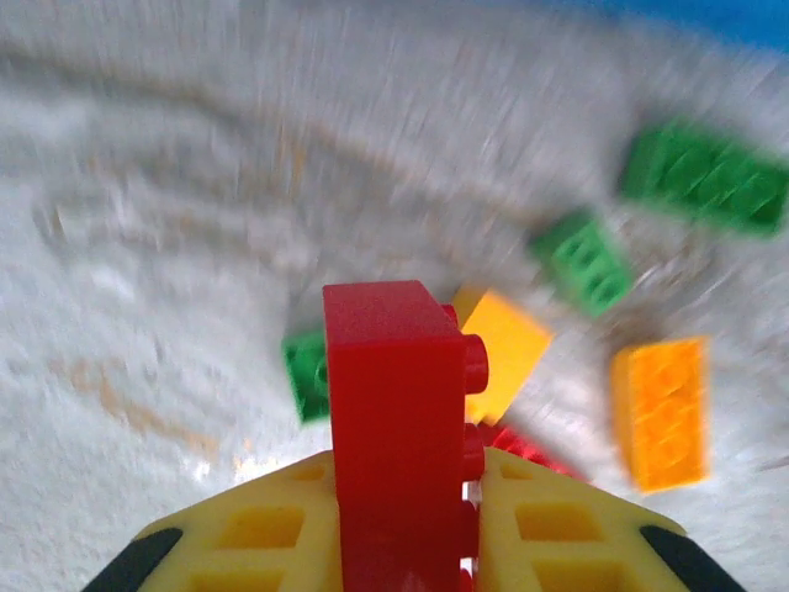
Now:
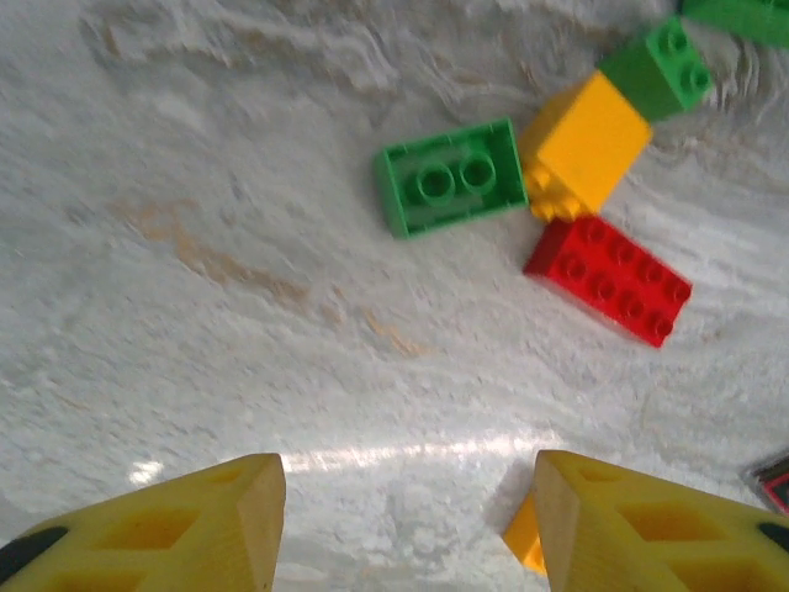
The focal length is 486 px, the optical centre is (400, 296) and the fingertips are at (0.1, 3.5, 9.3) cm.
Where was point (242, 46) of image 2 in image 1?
[173, 227]
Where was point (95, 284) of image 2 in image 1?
[29, 426]
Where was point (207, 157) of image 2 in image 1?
[135, 322]
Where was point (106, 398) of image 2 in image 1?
[31, 522]
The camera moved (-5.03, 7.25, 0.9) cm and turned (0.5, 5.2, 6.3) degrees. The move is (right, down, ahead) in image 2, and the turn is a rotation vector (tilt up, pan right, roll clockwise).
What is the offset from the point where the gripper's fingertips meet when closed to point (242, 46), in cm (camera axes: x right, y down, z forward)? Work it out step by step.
In image 1: (173, 227)
Lens distortion: small
With the camera's turn undone = (173, 227) rotated by (-0.5, -5.2, -6.3) degrees = (111, 257)
Disparity in y = 257 - 46 = 211 px
Pixels from centre = 257 - 296 = -39 px
Depth = (focal length · move down - pixels from centre · move ahead) / disparity = (486 · 7.25 - (-39) · 0.9) / 211 = (3523.5 - (-35.1)) / 211 = 3558.6 / 211 = 16.9 cm
Right of the camera ≈ -5.6 cm
Down from the camera ≈ -8.8 cm
Offset = (right, down, depth) - fingertips = (-5.6, -8.8, 16.9) - (0.1, 3.5, 9.3) = (-5.7, -12.3, 7.6) cm
Between the fingers? no
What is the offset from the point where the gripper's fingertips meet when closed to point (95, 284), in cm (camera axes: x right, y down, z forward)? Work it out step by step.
In image 1: (29, 426)
Lens distortion: small
With the camera's turn undone = (29, 426) rotated by (-0.5, -5.2, -6.3) degrees = (-29, 487)
Disparity in y = 487 - 284 = 203 px
Pixels from centre = 487 - 296 = 191 px
Depth = (focal length · move down - pixels from centre · move ahead) / disparity = (486 · 7.25 - 191 · 0.9) / 203 = (3523.5 - 171.9) / 203 = 3351.6 / 203 = 16.5 cm
Right of the camera = (x - centre x) · depth / focal length = (95 - 400) · 16.5 / 486 = -10.4 cm
Down from the camera = (y - centre y) · depth / focal length = (284 - 296) · 16.5 / 486 = -0.4 cm
Offset = (right, down, depth) - fingertips = (-10.4, -0.4, 16.5) - (0.1, 3.5, 9.3) = (-10.5, -3.9, 7.2) cm
Between the fingers? no
